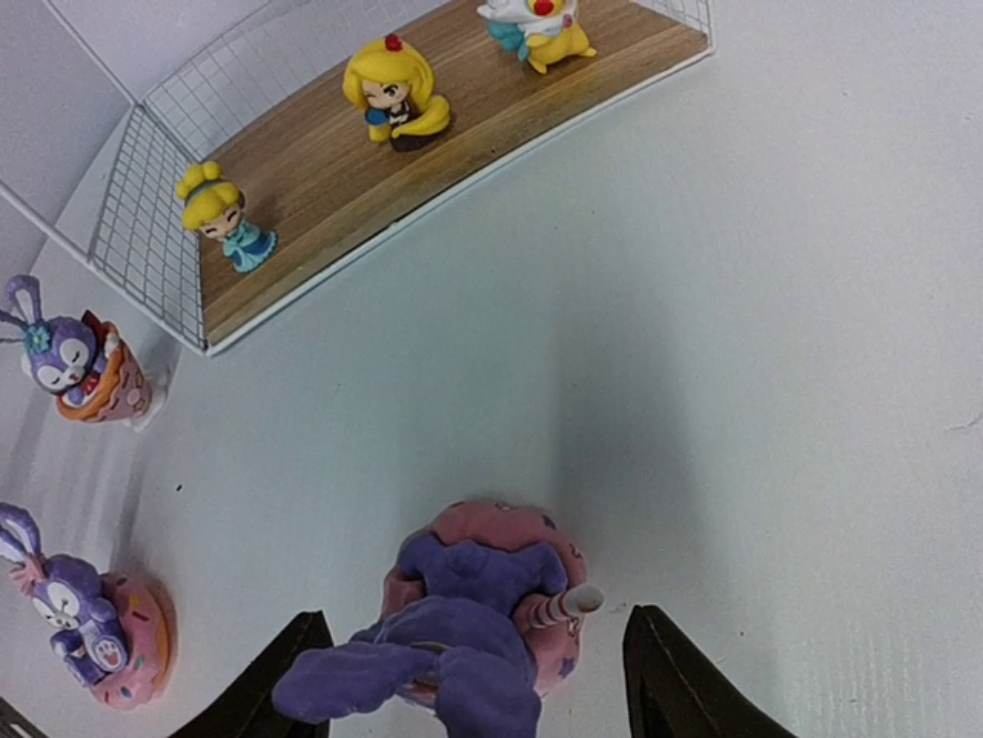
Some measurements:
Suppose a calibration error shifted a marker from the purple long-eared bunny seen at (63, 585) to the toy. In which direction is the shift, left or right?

right

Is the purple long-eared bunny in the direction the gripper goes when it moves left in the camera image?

yes

